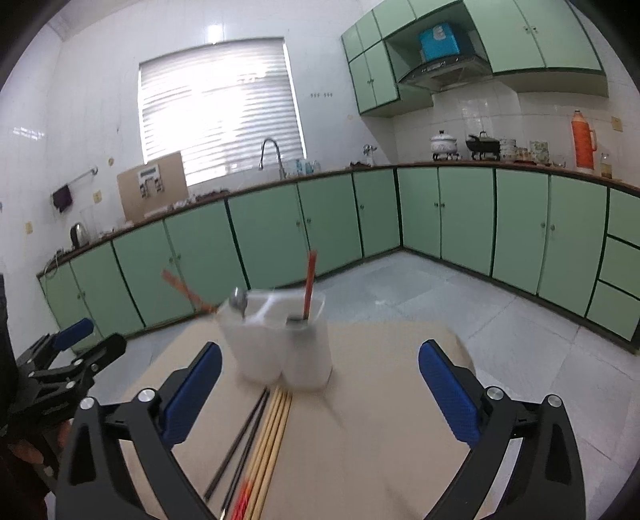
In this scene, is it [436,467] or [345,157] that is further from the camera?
[345,157]

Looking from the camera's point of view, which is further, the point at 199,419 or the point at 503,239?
the point at 503,239

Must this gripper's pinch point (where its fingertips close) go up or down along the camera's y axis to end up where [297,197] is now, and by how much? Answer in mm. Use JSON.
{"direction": "up", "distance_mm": 550}

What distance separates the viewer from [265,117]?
72.82 inches

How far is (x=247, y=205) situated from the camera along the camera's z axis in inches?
59.63

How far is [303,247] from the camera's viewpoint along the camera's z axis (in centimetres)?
174.6

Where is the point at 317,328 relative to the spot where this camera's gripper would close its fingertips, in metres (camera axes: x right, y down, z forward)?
(-0.004, 0.029, 0.153)

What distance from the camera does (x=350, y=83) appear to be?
2.00 metres

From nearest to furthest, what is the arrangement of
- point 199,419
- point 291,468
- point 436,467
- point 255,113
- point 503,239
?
point 436,467, point 291,468, point 199,419, point 503,239, point 255,113

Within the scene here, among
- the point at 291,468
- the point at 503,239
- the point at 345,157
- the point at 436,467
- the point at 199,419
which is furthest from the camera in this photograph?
the point at 345,157

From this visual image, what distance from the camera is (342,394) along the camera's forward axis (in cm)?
30.6

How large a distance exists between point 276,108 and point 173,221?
1382 millimetres

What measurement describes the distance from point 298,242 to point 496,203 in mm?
1337

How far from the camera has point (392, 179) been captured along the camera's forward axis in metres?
1.91

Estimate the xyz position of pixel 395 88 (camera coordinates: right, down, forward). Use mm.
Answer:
(635, -1541, 1565)

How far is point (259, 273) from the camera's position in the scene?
5.533 feet

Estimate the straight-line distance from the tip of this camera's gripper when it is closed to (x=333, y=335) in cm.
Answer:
31.8

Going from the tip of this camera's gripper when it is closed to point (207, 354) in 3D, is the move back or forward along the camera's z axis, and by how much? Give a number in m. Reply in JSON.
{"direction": "back", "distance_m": 0.034}

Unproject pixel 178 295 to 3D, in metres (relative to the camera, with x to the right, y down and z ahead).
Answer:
(-0.980, 0.157, 1.499)

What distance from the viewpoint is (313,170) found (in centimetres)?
212.0

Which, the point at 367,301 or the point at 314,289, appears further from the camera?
the point at 314,289

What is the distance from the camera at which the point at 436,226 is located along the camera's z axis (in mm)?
1686

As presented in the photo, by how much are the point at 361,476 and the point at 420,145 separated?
8.629 feet

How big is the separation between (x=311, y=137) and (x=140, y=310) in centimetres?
206.8

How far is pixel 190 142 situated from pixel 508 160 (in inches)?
92.17

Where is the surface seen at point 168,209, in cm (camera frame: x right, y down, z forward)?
(-101.9, -42.6, 139.5)

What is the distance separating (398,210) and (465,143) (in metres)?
0.89
